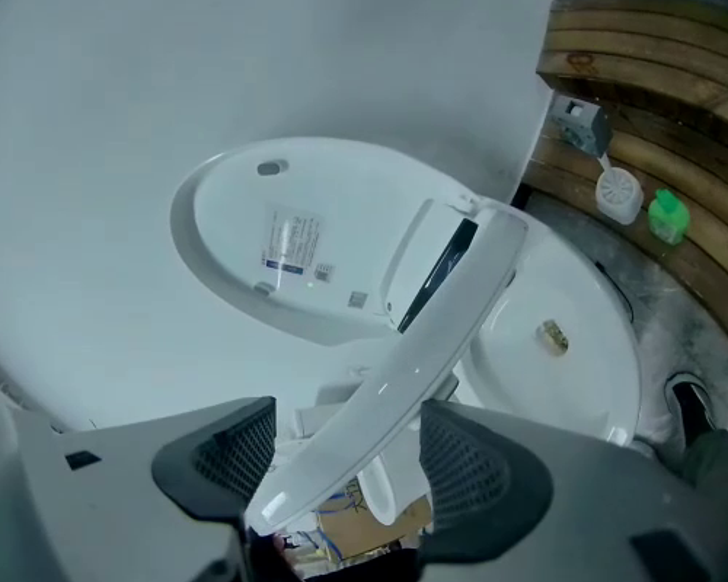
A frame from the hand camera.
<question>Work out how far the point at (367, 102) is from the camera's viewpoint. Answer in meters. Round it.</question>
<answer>about 0.36 m</answer>
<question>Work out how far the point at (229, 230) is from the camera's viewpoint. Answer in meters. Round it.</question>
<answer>about 0.38 m</answer>
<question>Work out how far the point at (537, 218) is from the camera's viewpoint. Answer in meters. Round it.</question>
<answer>about 0.67 m</answer>
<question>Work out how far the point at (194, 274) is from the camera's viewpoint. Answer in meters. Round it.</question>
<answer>about 0.39 m</answer>
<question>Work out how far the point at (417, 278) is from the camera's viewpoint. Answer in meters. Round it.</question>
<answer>about 0.47 m</answer>
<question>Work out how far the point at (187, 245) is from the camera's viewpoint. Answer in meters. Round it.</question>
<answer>about 0.36 m</answer>
